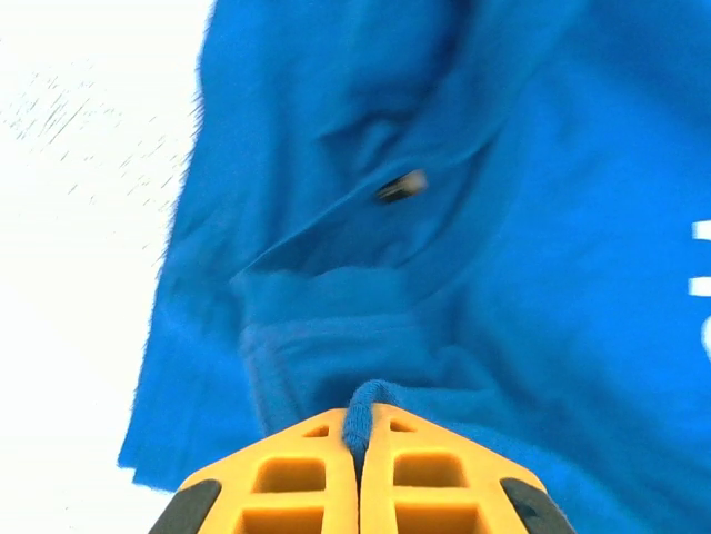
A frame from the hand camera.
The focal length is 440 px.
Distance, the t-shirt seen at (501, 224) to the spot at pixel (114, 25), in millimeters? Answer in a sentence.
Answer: The 3D distance between the t-shirt seen at (501, 224) and the spot at pixel (114, 25) comes to 187 mm.
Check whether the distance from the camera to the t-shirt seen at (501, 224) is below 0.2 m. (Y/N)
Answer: Y
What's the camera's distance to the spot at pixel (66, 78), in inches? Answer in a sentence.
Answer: The spot at pixel (66, 78) lies at roughly 7.5 in from the camera.
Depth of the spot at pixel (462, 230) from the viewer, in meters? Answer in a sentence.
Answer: The range from the camera to the spot at pixel (462, 230) is 0.176 m.
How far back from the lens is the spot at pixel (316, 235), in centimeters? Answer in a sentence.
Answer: The spot at pixel (316, 235) has a depth from the camera of 18.0 cm.
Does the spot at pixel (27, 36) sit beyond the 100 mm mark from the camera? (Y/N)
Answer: Y
